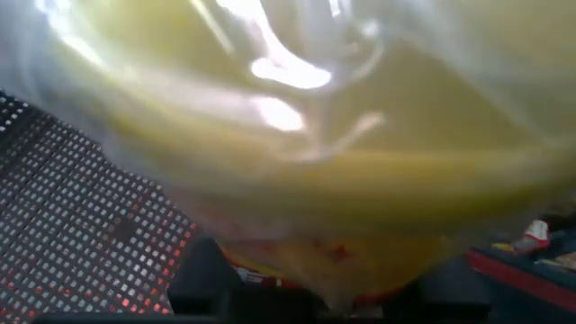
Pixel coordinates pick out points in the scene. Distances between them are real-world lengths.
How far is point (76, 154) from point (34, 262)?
0.426 feet

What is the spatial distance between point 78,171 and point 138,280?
0.158m

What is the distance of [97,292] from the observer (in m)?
0.312

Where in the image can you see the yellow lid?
[297,154]

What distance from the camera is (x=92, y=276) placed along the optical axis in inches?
12.52

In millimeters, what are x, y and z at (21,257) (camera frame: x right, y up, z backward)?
(-292, -104, -328)

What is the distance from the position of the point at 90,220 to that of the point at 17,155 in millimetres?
139

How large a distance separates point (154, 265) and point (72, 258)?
0.095m

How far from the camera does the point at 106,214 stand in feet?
1.120

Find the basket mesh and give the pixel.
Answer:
[81,243]

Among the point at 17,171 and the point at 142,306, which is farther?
the point at 17,171

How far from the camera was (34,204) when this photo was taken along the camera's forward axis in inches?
13.74

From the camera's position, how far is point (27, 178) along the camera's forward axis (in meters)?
0.361

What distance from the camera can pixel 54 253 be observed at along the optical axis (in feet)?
1.079

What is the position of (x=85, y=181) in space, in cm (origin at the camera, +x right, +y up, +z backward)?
(-24.1, -2.1, -35.8)

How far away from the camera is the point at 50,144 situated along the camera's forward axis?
0.378 meters

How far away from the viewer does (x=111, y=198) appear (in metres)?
0.348
